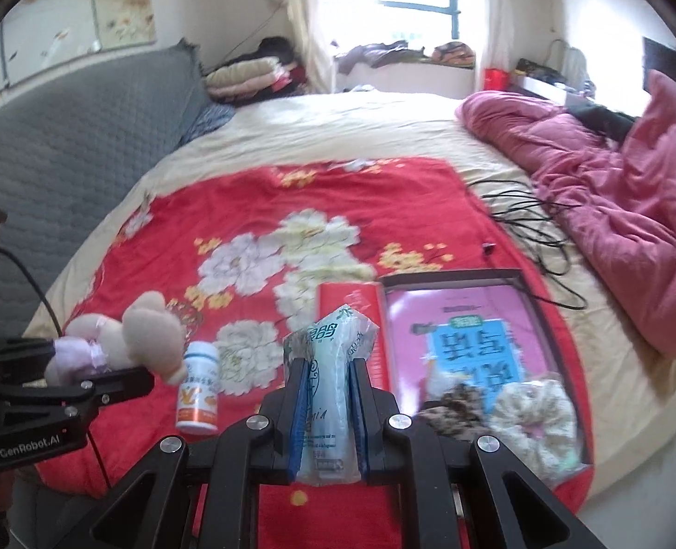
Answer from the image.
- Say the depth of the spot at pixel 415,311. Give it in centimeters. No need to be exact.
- I'd say 37 centimeters.
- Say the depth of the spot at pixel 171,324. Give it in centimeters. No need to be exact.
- I'd say 14 centimeters.
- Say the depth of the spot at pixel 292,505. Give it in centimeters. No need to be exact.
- I'd say 21 centimeters.
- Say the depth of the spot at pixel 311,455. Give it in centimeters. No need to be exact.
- I'd say 9 centimeters.
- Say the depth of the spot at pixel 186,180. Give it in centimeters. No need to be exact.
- I'd say 77 centimeters.
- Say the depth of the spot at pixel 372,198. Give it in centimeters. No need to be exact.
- I'd say 59 centimeters.
